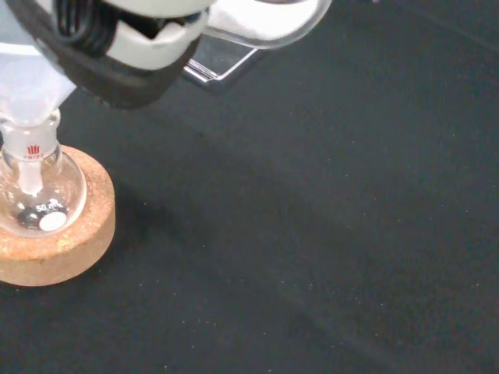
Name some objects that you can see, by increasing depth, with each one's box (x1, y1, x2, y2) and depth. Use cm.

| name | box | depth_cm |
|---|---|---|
| white plastic funnel | [0, 0, 76, 127] | 16.7 |
| glass round-bottom flask | [0, 112, 87, 238] | 23.2 |
| clear plastic tray | [184, 36, 265, 91] | 39.4 |

